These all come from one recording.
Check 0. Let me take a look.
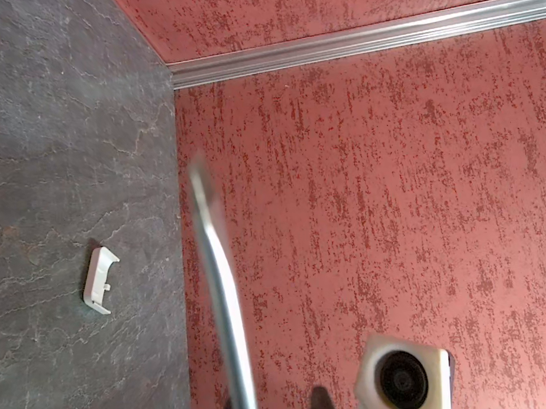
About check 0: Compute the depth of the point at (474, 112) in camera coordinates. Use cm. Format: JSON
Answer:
{"result_cm": 67.3}
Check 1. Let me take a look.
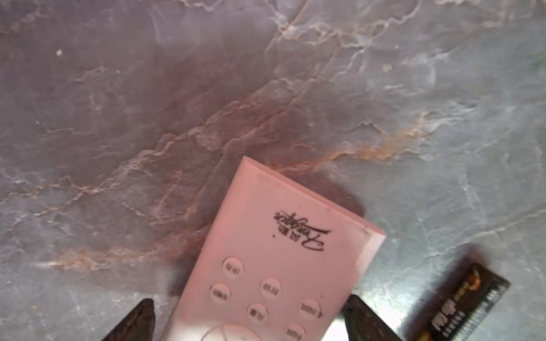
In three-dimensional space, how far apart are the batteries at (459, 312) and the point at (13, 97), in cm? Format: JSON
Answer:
{"result_cm": 19.8}
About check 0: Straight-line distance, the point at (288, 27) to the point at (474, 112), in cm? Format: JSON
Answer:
{"result_cm": 34.6}
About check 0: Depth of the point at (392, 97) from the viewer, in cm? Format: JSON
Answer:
{"result_cm": 69.8}
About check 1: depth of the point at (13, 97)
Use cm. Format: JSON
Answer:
{"result_cm": 8.9}
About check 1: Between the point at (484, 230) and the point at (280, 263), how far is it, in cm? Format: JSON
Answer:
{"result_cm": 7.9}
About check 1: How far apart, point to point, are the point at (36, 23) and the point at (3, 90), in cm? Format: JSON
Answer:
{"result_cm": 3.1}
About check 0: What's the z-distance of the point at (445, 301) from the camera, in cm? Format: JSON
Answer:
{"result_cm": 64.0}
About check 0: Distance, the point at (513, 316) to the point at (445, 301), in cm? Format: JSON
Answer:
{"result_cm": 10.0}
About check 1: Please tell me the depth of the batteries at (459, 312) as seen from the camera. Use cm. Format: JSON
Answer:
{"result_cm": 9.2}
